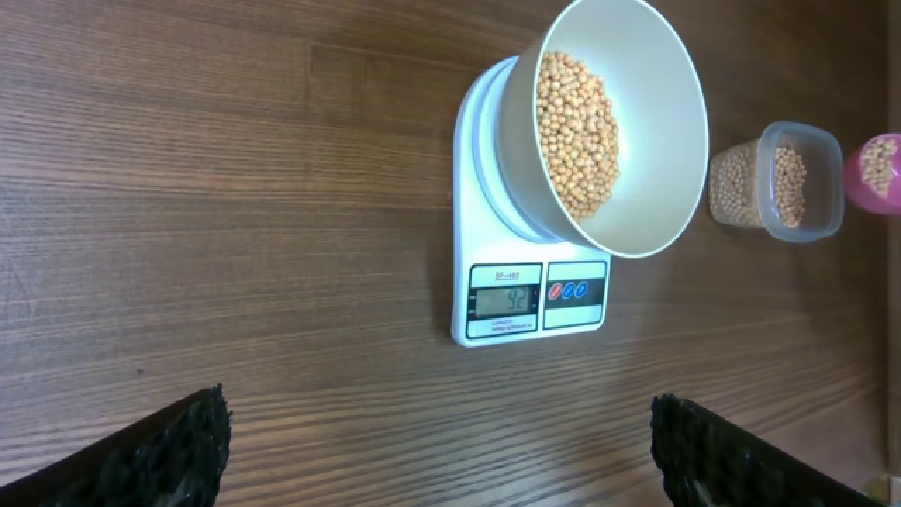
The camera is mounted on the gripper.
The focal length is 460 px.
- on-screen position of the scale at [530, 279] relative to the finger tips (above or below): Above
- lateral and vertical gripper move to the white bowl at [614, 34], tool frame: Right by 0.11 metres / up by 0.07 metres
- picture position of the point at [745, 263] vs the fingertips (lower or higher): Higher
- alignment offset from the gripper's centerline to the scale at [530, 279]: Right by 0.06 metres / down by 0.10 metres
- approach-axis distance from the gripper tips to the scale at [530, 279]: 0.24 metres
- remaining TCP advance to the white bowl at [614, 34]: 0.28 metres
